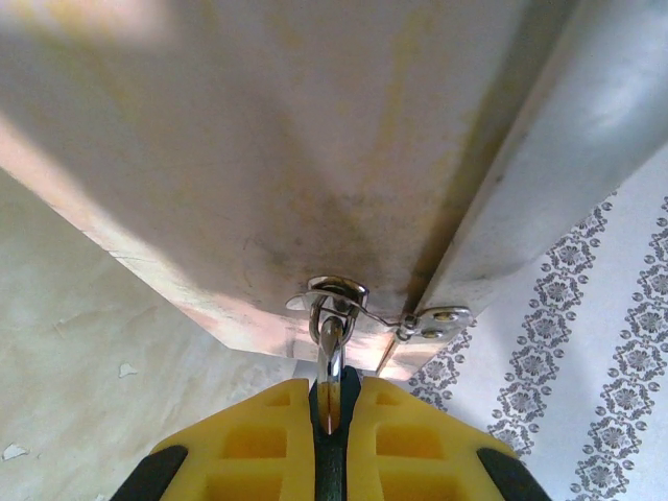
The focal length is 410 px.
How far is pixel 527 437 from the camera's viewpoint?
618 mm

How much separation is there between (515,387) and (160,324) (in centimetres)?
59.1

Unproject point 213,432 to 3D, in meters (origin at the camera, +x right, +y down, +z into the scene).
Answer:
(-0.019, 0.030, 0.068)

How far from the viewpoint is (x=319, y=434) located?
6.9 centimetres

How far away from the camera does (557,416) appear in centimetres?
61.4

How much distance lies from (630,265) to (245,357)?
1.957ft

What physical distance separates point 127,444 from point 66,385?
76 mm

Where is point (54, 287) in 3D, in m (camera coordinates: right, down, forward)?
(-0.088, 0.011, 0.131)

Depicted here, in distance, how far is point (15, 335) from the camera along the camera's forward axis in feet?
0.402

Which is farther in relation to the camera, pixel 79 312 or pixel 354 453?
pixel 79 312

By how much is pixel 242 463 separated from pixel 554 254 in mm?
684

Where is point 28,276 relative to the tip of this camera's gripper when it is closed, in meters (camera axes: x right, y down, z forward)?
(-0.089, -0.028, 0.026)

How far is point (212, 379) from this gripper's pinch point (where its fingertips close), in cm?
22.5

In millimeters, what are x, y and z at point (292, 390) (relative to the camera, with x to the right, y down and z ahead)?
(-7, 28, 84)

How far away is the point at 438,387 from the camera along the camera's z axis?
644mm

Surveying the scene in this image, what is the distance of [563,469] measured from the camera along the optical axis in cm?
60.6

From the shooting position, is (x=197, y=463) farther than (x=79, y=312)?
No

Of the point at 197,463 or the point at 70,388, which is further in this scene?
the point at 70,388

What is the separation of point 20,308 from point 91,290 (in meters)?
0.027

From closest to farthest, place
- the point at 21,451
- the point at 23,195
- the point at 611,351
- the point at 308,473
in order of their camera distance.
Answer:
the point at 308,473, the point at 23,195, the point at 21,451, the point at 611,351

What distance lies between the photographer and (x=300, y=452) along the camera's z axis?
63 millimetres

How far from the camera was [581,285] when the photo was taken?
62.5cm

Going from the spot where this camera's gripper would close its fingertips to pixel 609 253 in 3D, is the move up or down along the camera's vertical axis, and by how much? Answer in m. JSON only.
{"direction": "up", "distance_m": 0.036}

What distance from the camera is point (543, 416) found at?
61.7cm

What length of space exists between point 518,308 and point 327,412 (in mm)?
639

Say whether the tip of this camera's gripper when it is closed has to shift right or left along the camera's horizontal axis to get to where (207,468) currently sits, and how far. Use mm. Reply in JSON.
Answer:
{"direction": "left", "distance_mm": 18}

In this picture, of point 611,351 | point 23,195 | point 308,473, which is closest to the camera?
point 308,473
